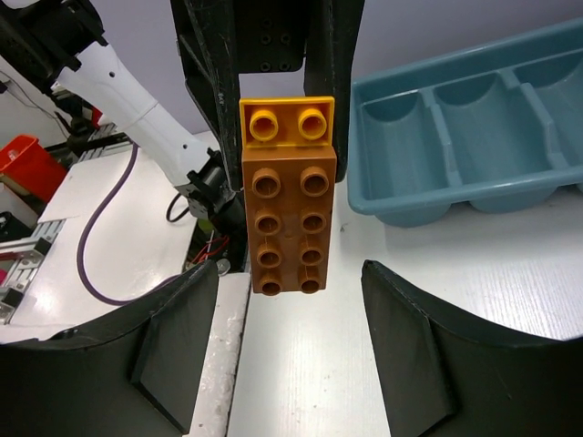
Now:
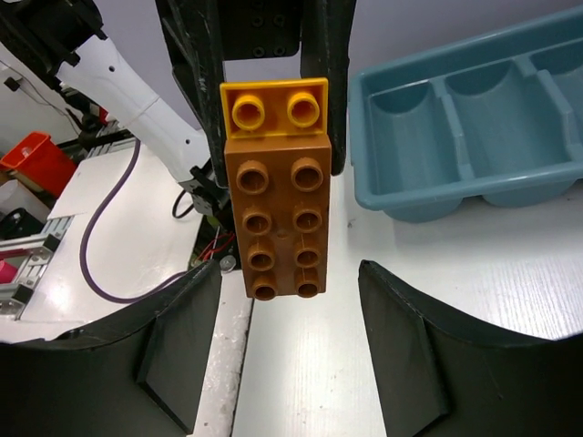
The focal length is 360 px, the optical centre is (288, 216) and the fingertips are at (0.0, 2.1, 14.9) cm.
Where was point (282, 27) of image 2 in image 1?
[288, 45]
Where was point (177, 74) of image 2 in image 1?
[190, 85]
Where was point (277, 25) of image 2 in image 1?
[283, 43]
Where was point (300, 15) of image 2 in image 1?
[305, 35]
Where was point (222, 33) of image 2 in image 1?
[238, 52]
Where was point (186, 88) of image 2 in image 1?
[200, 100]
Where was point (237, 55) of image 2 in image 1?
[245, 68]
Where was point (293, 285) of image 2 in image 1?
[297, 282]
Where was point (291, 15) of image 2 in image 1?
[296, 35]
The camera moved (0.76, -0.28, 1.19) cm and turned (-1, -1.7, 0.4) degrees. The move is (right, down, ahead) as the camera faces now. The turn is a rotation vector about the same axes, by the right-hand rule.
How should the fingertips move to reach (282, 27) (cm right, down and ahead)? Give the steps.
Same point in image 1: (288, 45)
Lens distortion: small
Corrected for the turn = (288, 45) rotated by (1, 1.7, -0.4) degrees = (298, 37)
Parallax in x = 298 - 282 = 16 px
Pixels from centre = 298 - 288 = 10 px
Depth = (focal length × move right - pixels from centre × move ahead) / parallax = (360 × 0.76 - 10 × 1.19) / 16 = (273.6 - 11.9) / 16 = 261.7 / 16 = 16.4 cm
Right of the camera = (x - centre x) × depth / focal length = (282 - 288) × 16.4 / 360 = -0.3 cm
Down from the camera = (y - centre y) × depth / focal length = (27 - 216) × 16.4 / 360 = -8.6 cm
From the fingertips = (right, down, depth) - fingertips = (-0.3, -8.6, 16.4) - (0.0, 2.1, 14.9) = (-0.3, -10.7, 1.5) cm
Between the fingers? no
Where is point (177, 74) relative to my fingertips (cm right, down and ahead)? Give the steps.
Same point in image 1: (190, 85)
Lens distortion: small
Corrected for the turn = (190, 85) rotated by (1, 1.7, -0.4) degrees = (200, 80)
Parallax in x = 200 - 177 = 23 px
Pixels from centre = 200 - 288 = -88 px
Depth = (focal length × move right - pixels from centre × move ahead) / parallax = (360 × 0.76 - (-88) × 1.19) / 23 = (273.6 - (-104.72)) / 23 = 378.32 / 23 = 16.4 cm
Right of the camera = (x - centre x) × depth / focal length = (177 - 288) × 16.4 / 360 = -5.1 cm
Down from the camera = (y - centre y) × depth / focal length = (74 - 216) × 16.4 / 360 = -6.5 cm
From the fingertips = (right, down, depth) - fingertips = (-5.1, -6.5, 16.4) - (0.0, 2.1, 14.9) = (-5.1, -8.6, 1.5) cm
Between the fingers? no
